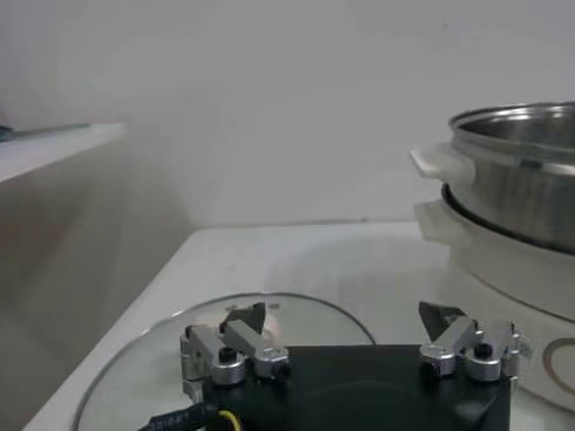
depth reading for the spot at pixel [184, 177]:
72.1 centimetres
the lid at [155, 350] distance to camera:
42.7 centimetres
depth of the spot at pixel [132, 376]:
39.6 centimetres
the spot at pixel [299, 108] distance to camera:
65.0 centimetres
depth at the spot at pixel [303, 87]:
63.6 centimetres
